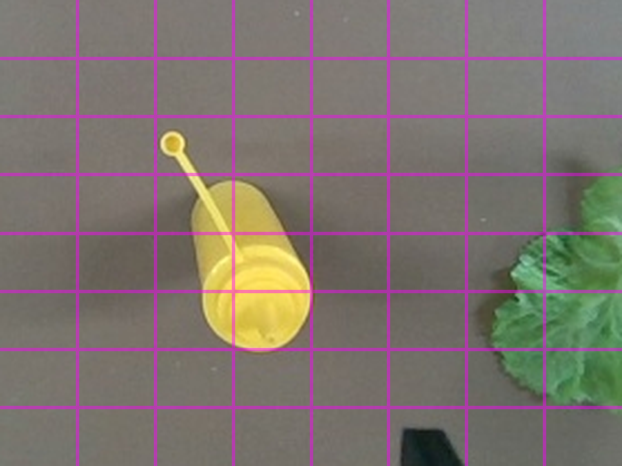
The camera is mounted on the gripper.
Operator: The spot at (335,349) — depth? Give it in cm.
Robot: About 54.3 centimeters
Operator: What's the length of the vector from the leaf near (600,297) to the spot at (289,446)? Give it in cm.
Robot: About 20.9 centimeters
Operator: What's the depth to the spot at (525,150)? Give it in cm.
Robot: About 53.1 centimeters
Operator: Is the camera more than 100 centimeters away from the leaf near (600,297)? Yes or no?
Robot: No
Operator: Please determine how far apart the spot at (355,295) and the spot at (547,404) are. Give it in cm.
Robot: About 14.6 centimeters
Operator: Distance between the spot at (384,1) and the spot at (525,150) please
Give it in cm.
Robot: About 12.5 centimeters
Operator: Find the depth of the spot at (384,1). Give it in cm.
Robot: About 49.3 centimeters
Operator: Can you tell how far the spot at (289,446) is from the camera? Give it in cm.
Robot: About 55.5 centimeters
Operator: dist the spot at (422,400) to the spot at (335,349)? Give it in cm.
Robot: About 6.6 centimeters
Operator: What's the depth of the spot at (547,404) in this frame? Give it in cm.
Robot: About 57.8 centimeters
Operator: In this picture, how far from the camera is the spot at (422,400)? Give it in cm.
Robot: About 56.2 centimeters
